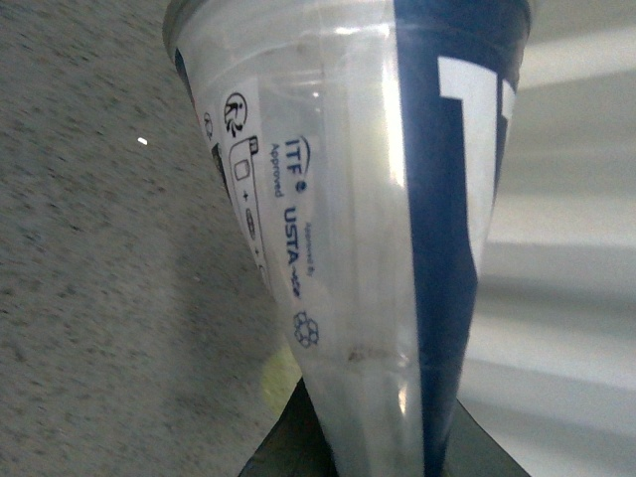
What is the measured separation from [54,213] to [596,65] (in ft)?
1.423

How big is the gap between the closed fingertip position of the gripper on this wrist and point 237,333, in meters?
0.150

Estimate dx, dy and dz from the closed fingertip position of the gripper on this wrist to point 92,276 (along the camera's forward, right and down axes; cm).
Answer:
(6.2, -10.1, -0.9)

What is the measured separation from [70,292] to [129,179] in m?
0.054

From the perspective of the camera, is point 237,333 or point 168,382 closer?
point 168,382

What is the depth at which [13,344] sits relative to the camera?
14.1 centimetres

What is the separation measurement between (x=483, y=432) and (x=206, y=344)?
178mm

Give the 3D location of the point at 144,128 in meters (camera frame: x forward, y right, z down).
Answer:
(0.180, -0.080, -0.053)

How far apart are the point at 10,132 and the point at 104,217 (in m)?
0.044

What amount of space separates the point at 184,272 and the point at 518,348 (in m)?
0.393

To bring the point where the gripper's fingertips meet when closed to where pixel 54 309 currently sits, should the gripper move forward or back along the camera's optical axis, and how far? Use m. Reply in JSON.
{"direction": "forward", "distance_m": 0.051}

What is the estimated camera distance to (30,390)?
14.6 centimetres

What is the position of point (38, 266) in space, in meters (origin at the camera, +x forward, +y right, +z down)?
(0.146, -0.105, 0.009)

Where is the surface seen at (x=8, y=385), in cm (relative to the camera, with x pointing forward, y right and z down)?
(14.1, -11.1, 5.1)

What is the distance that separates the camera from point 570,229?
395mm

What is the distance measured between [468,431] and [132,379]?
0.534 feet

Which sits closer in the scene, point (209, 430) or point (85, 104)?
point (85, 104)

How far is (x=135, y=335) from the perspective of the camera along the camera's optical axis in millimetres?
181

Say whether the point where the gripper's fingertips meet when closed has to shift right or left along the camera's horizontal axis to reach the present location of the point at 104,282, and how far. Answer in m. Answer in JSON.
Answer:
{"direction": "left", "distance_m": 0.099}

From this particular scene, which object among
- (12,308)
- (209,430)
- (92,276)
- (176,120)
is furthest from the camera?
(209,430)

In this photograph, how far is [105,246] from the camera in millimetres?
167

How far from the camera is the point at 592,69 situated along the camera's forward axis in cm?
35.6

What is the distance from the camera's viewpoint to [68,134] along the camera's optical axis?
0.503 feet

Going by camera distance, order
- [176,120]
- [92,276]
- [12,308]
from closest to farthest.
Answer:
[12,308], [92,276], [176,120]

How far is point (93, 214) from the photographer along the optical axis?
0.162m

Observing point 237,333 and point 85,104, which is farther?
point 237,333

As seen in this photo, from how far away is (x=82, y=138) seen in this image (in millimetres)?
158
